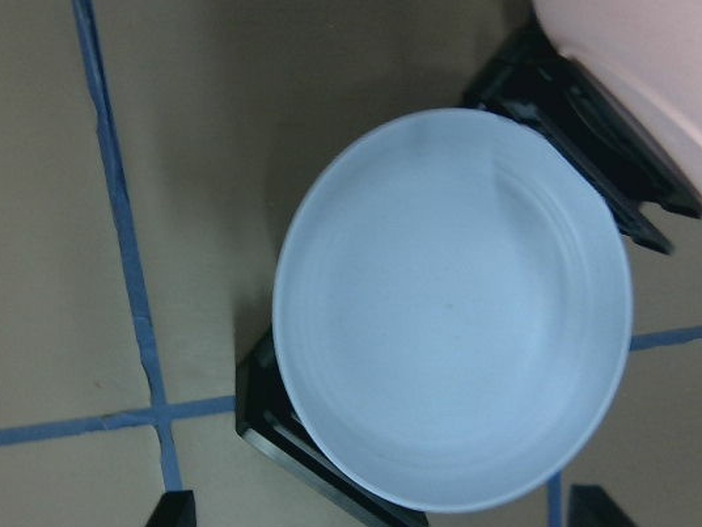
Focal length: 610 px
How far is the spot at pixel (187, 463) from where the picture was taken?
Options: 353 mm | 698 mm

353 mm

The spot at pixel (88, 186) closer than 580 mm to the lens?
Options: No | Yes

Yes

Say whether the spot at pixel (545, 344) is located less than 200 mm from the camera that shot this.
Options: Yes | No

No

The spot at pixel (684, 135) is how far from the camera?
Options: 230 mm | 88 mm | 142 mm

230 mm

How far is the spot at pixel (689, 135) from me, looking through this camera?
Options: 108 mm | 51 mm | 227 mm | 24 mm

227 mm

